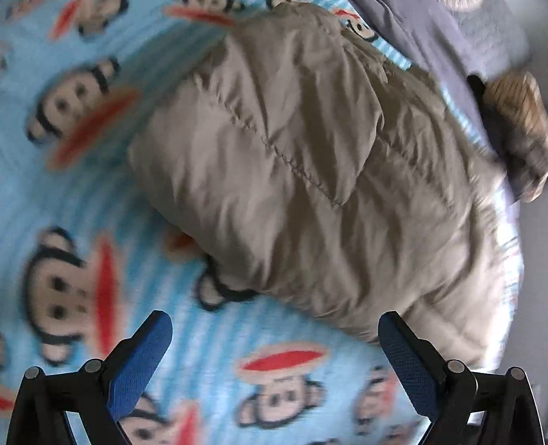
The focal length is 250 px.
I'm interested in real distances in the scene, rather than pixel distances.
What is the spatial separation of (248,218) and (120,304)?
0.099m

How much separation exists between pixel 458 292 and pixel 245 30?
0.298 m

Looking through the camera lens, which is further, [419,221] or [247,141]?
[419,221]

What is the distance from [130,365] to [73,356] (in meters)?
0.104

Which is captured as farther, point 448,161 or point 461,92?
point 461,92

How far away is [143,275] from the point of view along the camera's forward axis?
140 mm

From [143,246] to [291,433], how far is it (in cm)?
20.1

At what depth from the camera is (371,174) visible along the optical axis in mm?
165

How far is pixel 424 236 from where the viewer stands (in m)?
0.175

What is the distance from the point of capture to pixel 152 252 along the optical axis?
14.4 cm

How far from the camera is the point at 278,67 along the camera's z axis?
0.484 feet

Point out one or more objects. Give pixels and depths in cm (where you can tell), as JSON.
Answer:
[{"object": "folded beige quilted jacket", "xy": [313, 175], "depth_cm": 14.7}, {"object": "grey-lilac bedding", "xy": [406, 16]}]

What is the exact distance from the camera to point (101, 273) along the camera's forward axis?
0.412ft

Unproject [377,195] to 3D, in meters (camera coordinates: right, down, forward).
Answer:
(0.072, -0.020, 0.165)

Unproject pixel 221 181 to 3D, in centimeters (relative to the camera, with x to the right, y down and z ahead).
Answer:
(-2.8, -2.3, 13.4)

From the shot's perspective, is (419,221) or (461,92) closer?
(419,221)

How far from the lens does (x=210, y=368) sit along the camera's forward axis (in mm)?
151

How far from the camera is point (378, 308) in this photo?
6.41 inches
